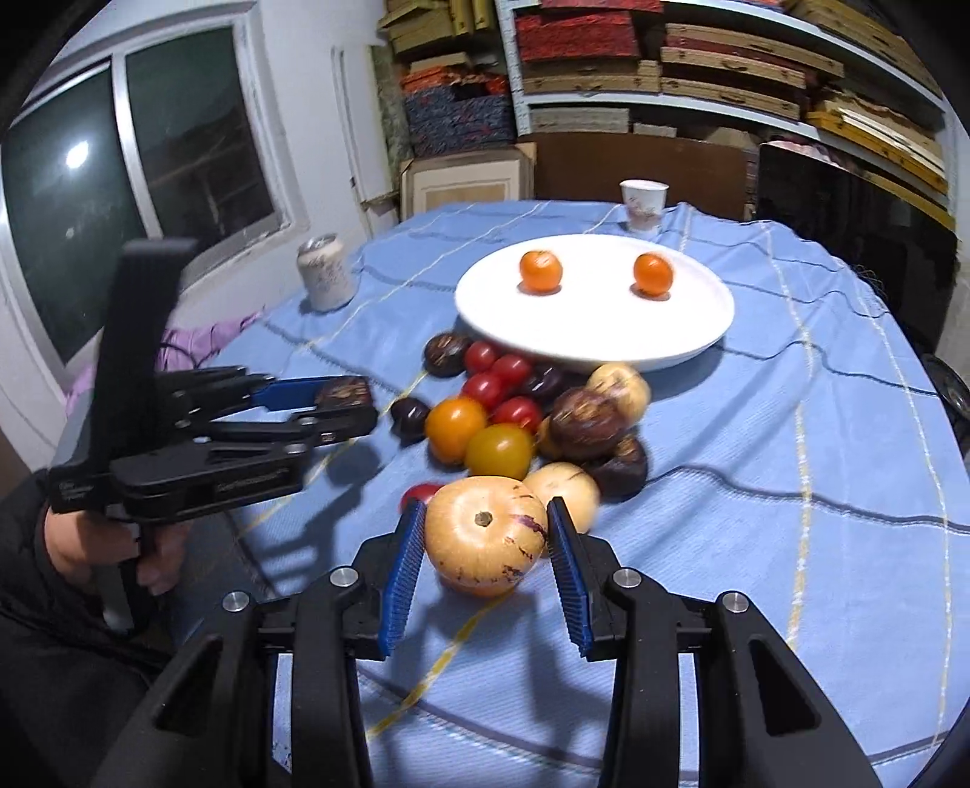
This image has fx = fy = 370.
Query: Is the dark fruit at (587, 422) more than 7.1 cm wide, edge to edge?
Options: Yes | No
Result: No
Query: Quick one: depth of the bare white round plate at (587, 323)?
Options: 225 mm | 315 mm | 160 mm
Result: 315 mm
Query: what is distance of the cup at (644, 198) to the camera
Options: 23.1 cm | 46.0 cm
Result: 46.0 cm
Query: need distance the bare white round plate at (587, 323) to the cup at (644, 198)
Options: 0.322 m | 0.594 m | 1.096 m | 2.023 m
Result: 0.322 m
